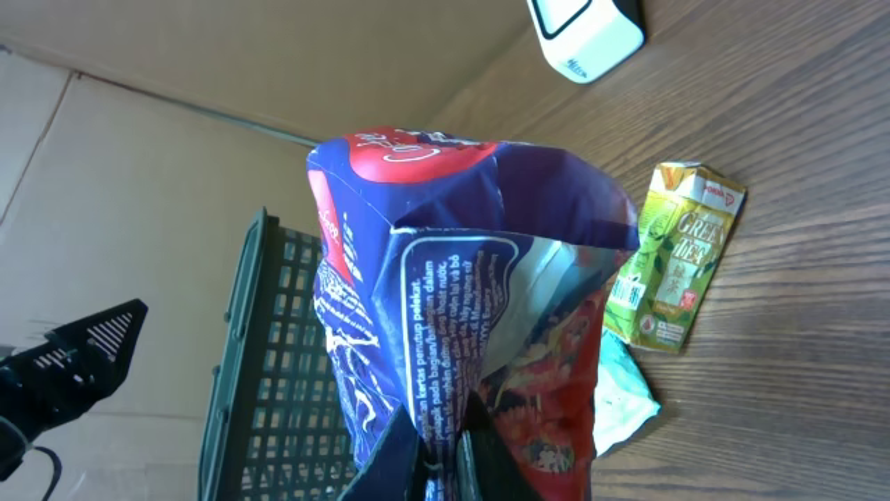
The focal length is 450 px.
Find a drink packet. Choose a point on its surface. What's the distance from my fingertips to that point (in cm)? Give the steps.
Where the fingertips would meet: at (440, 414), depth: about 9.5 cm
Drink packet: at (693, 199), depth: about 30.5 cm
Ahead = object depth - fingertip depth = 30.5 - 9.5 = 21.0 cm
Right of the fingertips: about 17.1 cm
Down from the fingertips: about -6.8 cm
Straight-line distance = sqrt(ahead^2 + right^2 + down^2) = sqrt(21.0^2 + 17.1^2 + (-6.8)^2) = 27.9 cm
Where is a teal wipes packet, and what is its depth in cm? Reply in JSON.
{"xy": [626, 405], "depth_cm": 35.2}
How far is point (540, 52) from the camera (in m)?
0.592
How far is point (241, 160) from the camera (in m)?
1.062
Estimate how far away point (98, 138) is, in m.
0.926
